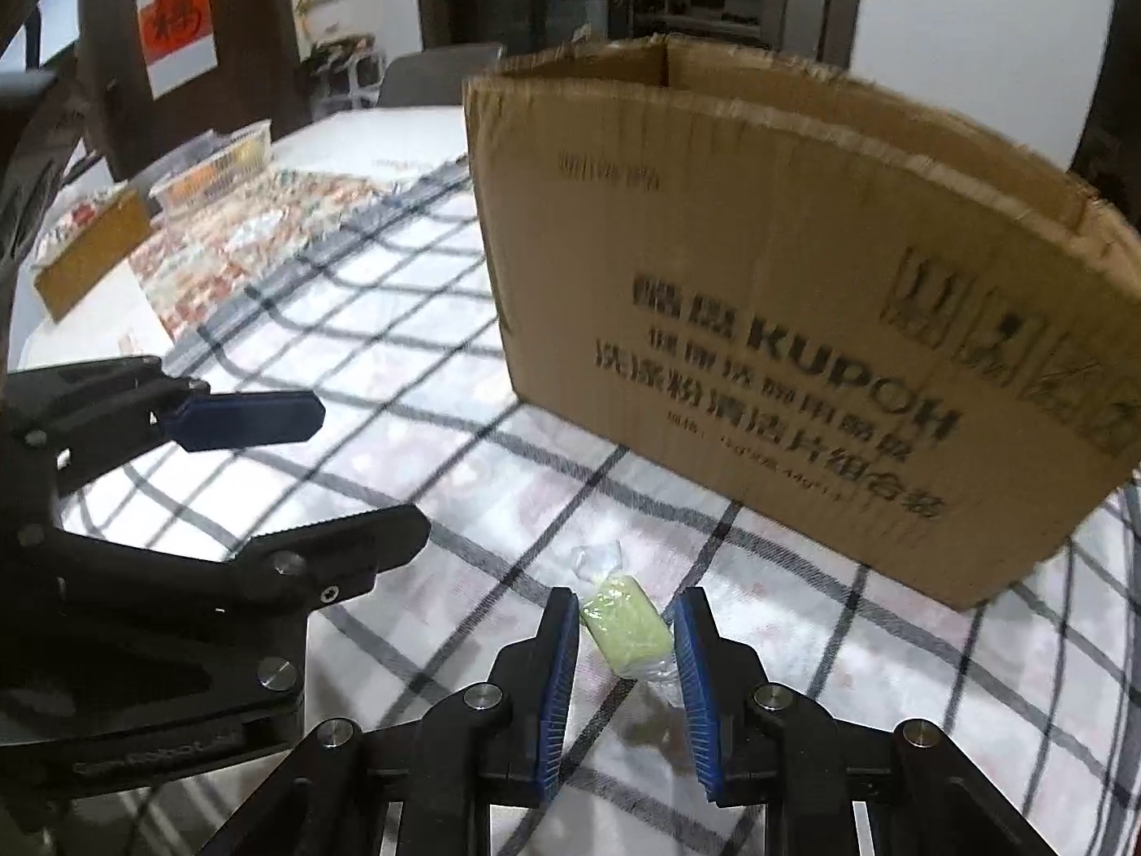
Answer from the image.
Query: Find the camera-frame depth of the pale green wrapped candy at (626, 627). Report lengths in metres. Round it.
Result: 0.16 metres.
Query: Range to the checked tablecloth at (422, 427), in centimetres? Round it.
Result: 23 centimetres.
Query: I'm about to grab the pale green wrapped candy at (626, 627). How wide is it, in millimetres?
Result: 24 millimetres.
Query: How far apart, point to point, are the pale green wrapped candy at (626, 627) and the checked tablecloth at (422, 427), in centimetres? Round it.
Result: 14 centimetres.
